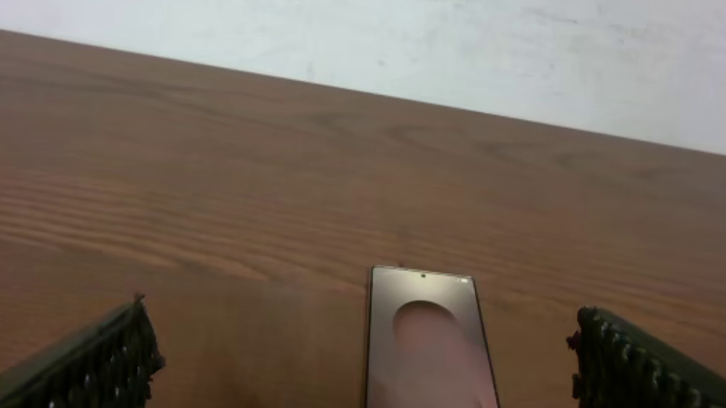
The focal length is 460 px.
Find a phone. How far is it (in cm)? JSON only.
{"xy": [428, 386], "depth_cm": 27.0}
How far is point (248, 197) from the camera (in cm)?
38.6
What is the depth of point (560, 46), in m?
0.59
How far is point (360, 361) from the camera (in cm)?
27.6
